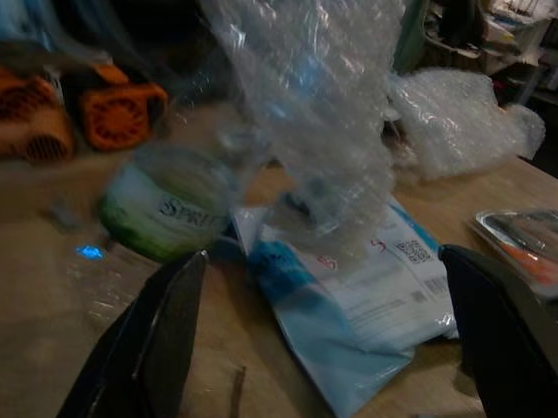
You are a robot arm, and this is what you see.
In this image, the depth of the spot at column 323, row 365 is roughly 23.5 cm.
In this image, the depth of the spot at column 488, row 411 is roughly 8.4 cm.
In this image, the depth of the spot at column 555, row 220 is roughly 39.2 cm.
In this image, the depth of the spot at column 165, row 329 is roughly 7.8 cm.
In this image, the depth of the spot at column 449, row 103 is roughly 49.5 cm.
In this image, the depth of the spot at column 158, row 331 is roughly 7.5 cm.
